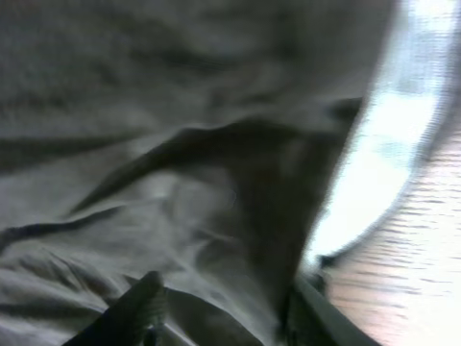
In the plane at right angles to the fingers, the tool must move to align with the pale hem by 5.6 cm right and 3.8 cm up.
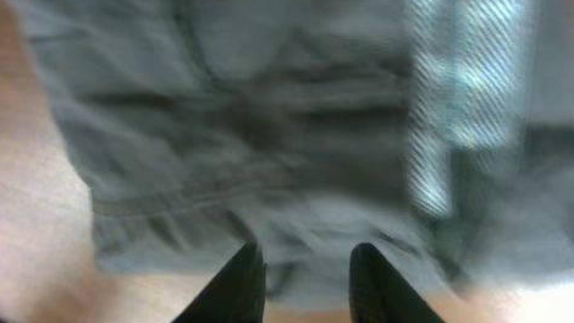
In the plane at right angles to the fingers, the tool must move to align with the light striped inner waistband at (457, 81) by 6.4 cm right and 1.4 cm up.
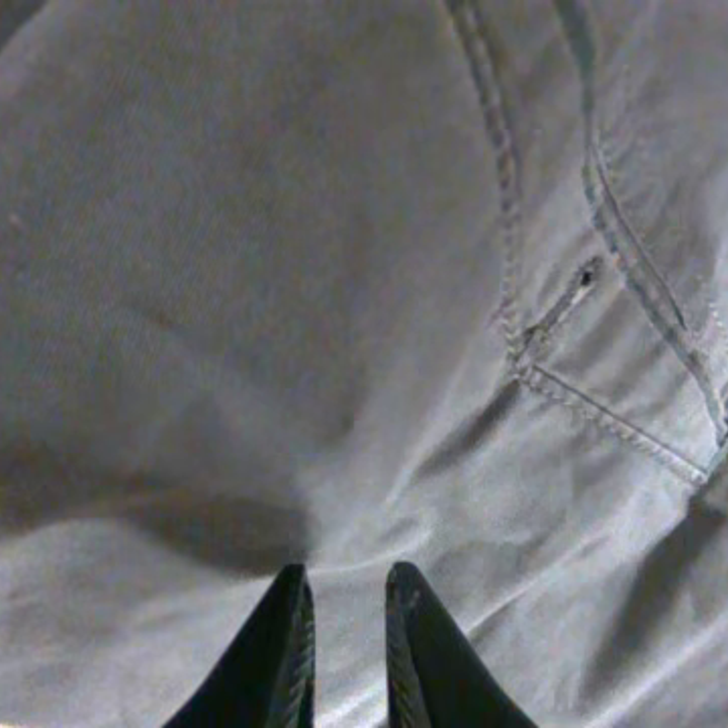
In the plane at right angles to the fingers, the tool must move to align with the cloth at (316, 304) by 0.6 cm left and 3.2 cm up.
